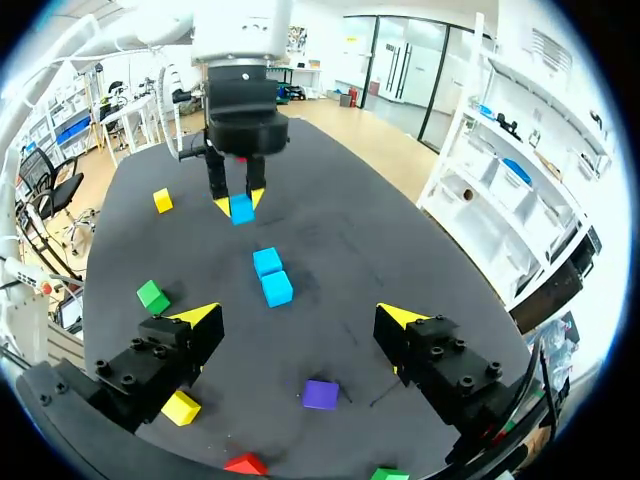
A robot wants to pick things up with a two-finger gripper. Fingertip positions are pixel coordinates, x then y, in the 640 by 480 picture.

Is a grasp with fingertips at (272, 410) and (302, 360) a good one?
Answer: No

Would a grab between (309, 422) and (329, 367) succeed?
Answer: Yes

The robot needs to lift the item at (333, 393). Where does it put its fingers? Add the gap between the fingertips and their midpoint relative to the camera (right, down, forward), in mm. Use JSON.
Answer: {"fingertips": [[292, 390], [341, 397]], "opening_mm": 54, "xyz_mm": [11, 170, 175]}

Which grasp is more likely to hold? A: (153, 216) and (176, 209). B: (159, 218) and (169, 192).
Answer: B

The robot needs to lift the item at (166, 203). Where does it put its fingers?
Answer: [[152, 209], [176, 199]]

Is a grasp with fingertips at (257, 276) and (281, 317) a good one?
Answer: Yes

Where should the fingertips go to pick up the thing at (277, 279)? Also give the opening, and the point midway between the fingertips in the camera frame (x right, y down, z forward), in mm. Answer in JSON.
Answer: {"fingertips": [[256, 299], [296, 286]], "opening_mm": 53, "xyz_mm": [-37, 75, 255]}

